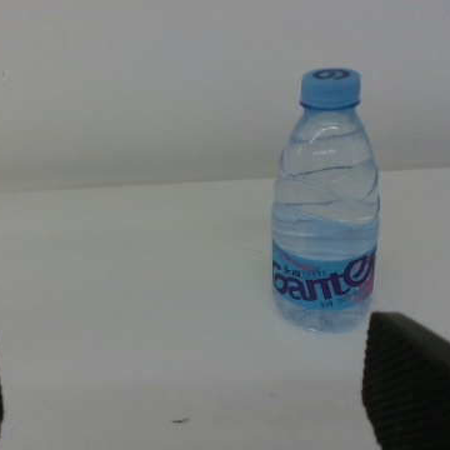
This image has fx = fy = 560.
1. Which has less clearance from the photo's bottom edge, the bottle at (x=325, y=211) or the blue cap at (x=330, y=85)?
The bottle
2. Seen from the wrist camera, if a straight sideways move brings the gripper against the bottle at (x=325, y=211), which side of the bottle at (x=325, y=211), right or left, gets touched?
Left
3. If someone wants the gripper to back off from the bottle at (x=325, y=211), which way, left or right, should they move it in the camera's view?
Left
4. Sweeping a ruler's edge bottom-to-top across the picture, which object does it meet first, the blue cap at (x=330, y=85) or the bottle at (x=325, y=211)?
The bottle
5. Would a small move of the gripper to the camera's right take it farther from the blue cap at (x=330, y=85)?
No
